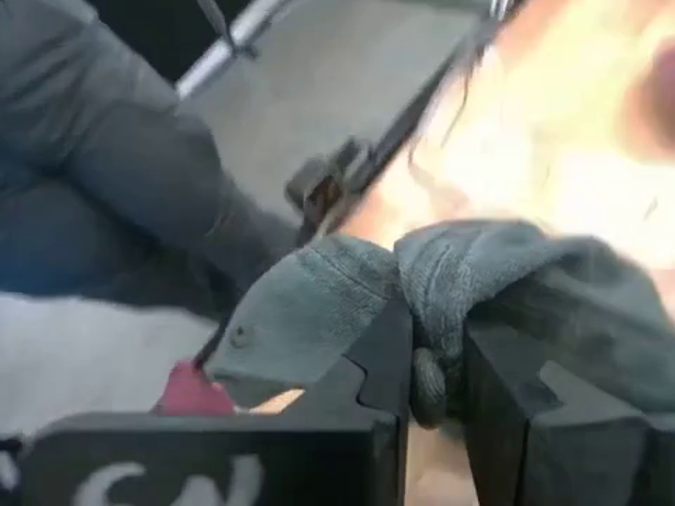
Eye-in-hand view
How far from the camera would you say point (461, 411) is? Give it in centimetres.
8.8 centimetres or so.
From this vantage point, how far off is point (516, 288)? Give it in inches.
About 4.2 inches.
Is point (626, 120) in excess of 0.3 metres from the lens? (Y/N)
Y
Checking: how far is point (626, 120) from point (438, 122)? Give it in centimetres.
They're about 19.0 centimetres apart.
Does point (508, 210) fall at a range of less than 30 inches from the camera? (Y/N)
Y
